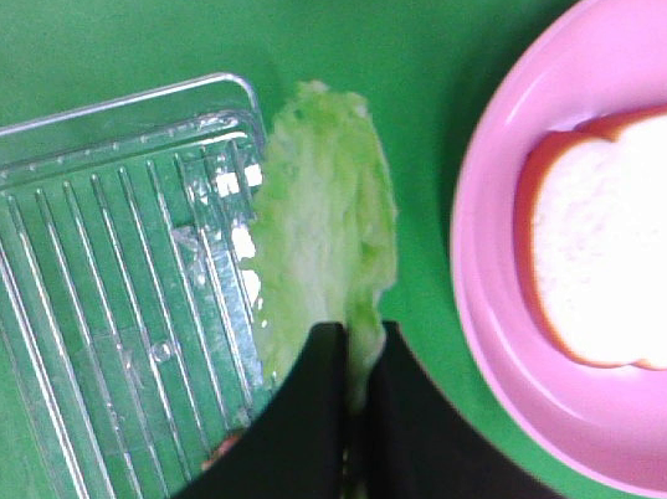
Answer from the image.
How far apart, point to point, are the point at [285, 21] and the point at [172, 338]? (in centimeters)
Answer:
13.6 cm.
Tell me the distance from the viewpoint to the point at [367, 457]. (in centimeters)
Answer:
10.6 cm.
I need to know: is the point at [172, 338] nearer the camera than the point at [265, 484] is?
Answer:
Nope.
